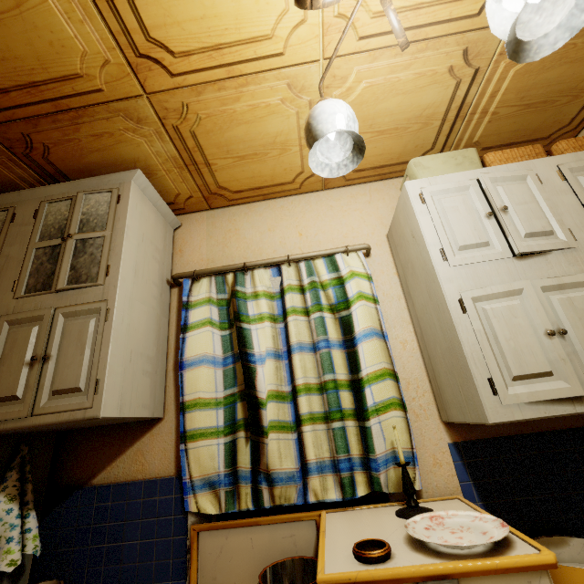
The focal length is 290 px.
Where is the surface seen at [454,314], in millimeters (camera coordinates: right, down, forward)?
(660, 91, 1183)

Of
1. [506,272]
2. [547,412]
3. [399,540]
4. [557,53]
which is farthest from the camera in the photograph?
[557,53]

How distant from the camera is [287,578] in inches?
47.8

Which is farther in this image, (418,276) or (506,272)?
(418,276)

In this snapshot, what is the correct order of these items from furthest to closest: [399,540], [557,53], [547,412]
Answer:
[557,53] → [547,412] → [399,540]

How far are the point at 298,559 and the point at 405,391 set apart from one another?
34.9 inches

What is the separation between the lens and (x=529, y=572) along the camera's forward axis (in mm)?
751

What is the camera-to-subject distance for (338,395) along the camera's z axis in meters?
1.48

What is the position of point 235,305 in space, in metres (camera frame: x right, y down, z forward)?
(-0.33, 0.08, 1.69)

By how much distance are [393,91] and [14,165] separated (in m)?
2.11

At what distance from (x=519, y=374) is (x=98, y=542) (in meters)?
2.00

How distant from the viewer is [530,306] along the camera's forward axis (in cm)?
114

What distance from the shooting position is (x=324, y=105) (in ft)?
3.29

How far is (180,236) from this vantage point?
6.83 feet

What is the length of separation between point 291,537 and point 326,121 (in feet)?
5.58

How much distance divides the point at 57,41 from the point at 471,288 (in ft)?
6.39

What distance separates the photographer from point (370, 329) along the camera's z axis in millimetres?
1544

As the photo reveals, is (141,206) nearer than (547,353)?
No

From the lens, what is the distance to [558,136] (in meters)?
1.90

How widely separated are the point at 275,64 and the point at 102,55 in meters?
0.72

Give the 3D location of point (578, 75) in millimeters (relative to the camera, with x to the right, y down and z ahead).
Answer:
(1513, -1142, 1539)

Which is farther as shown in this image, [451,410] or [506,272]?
[451,410]

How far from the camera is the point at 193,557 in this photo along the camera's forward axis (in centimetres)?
130
